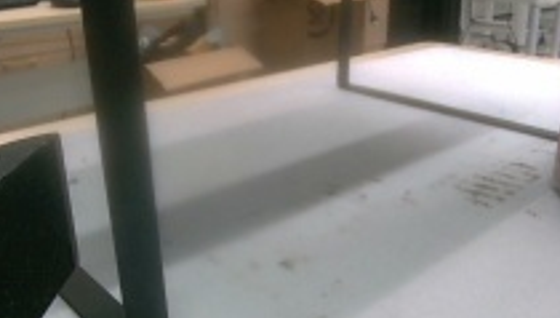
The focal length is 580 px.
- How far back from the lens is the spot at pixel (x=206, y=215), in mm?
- around 298 mm
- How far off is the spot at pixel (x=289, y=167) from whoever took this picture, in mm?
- around 358 mm
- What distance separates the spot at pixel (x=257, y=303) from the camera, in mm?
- around 228 mm
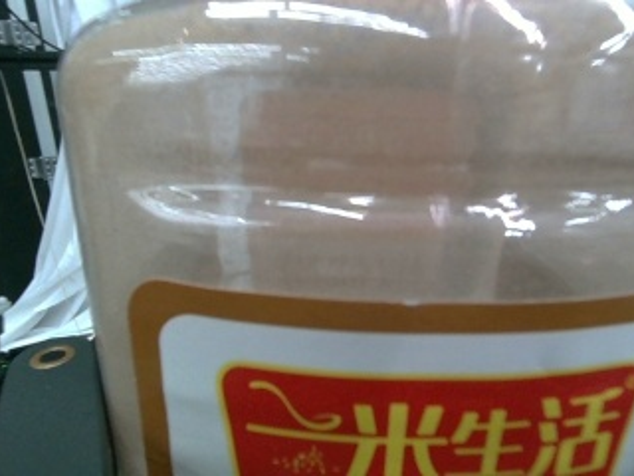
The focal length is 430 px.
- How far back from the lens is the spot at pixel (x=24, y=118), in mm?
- around 1492 mm
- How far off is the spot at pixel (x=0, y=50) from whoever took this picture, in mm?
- around 898 mm
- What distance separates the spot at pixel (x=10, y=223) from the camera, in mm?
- around 1553 mm
